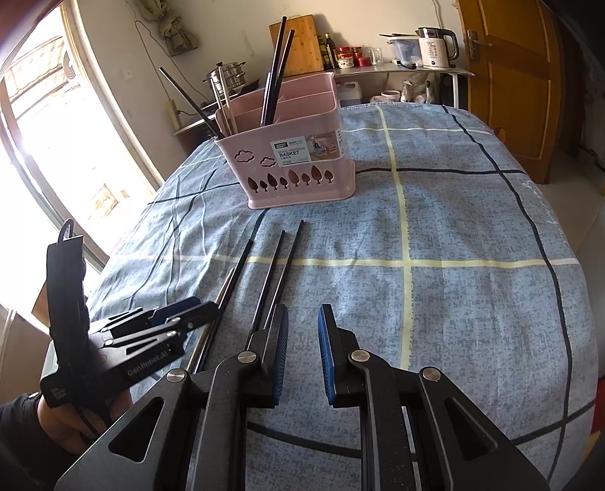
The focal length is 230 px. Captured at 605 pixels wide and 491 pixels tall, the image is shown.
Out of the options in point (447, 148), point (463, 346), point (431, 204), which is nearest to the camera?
point (463, 346)

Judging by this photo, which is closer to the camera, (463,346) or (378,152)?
(463,346)

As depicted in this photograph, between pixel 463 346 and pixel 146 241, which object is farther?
pixel 146 241

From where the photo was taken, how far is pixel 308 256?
0.23 meters

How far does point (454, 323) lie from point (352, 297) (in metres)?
0.09

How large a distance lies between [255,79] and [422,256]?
1771 millimetres

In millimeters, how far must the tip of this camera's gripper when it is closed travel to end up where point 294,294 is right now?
78

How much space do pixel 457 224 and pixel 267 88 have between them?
229 mm

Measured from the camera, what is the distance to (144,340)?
0.13 m

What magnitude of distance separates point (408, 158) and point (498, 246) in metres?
0.18

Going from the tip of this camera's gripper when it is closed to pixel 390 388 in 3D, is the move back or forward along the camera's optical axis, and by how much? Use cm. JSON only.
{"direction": "back", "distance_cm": 6.9}

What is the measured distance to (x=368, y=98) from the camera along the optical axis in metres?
1.26

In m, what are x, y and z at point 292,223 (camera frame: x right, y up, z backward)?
(-0.010, 0.036, -0.268)

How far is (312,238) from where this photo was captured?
0.24m

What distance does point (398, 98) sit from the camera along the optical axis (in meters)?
1.14

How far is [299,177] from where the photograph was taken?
0.27m

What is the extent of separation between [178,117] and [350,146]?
150.2cm

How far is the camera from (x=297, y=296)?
0.670 ft

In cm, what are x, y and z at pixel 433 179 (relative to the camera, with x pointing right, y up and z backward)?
(16.5, 9.3, -24.7)

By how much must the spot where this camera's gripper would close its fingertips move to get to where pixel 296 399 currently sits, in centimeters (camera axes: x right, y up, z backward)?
(-0.4, -7.1, -1.8)

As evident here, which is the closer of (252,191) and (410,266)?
(410,266)

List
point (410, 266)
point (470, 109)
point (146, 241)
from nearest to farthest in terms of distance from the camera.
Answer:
1. point (410, 266)
2. point (146, 241)
3. point (470, 109)

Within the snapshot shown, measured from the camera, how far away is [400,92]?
1.17m

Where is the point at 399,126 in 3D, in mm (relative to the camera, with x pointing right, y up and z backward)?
(187, 242, -365)

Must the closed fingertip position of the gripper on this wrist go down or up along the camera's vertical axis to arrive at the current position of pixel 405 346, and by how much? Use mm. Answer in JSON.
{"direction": "down", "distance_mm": 31}

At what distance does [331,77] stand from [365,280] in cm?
23.0

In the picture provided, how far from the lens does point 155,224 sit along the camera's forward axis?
15.05 inches
